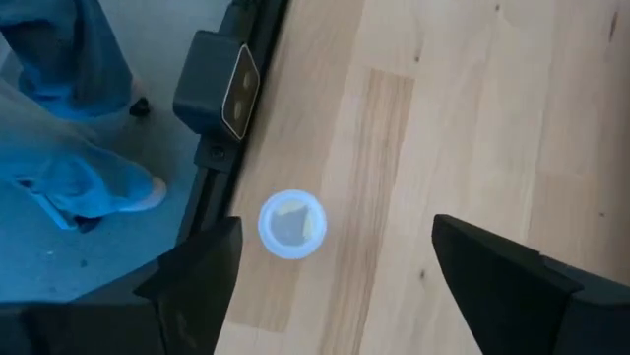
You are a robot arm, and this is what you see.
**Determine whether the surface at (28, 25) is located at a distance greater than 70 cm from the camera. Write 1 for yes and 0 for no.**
0

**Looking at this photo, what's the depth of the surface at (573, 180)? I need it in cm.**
21.5 cm.

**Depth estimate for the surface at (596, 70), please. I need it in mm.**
228 mm.

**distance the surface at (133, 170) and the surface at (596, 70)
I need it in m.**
0.808 m.

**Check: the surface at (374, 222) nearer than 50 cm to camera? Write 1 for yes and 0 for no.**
1

